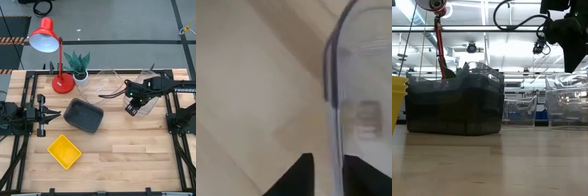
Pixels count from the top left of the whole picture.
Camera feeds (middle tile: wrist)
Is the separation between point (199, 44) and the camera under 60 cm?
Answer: yes
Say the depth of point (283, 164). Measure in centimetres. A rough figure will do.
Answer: 26 cm
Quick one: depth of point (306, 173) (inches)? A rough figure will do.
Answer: 3 in
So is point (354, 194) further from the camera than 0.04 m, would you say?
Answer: yes
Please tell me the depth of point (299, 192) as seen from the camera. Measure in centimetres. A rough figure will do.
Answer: 7 cm
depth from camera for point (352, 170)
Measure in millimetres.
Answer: 86 mm
